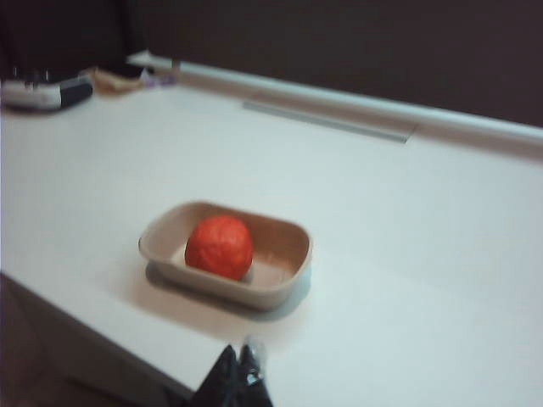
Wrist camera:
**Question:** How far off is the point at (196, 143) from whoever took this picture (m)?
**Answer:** 0.717m

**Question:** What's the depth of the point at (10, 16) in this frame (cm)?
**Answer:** 87.5cm

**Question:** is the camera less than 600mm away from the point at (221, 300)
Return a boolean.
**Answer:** true

